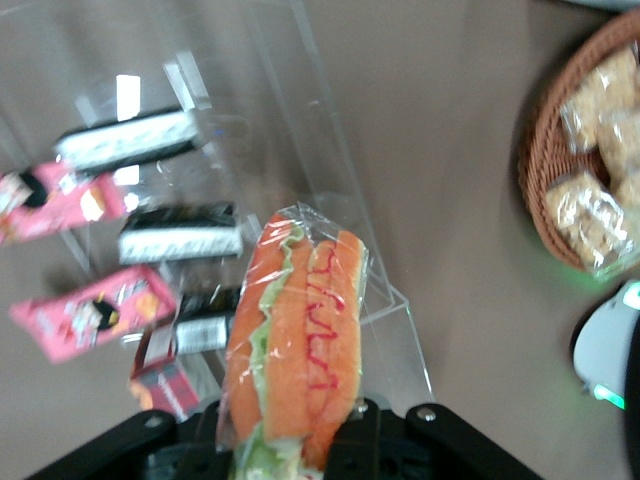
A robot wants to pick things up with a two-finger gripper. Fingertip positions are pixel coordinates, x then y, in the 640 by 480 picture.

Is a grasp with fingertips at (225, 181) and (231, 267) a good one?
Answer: Yes

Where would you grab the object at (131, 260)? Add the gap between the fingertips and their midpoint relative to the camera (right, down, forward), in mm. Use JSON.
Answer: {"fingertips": [[184, 189], [192, 264]], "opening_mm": 55, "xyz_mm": [-97, -9, 274]}

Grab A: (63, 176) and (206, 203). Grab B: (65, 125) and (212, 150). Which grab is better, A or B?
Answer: B

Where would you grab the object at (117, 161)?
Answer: [[127, 100], [156, 178]]

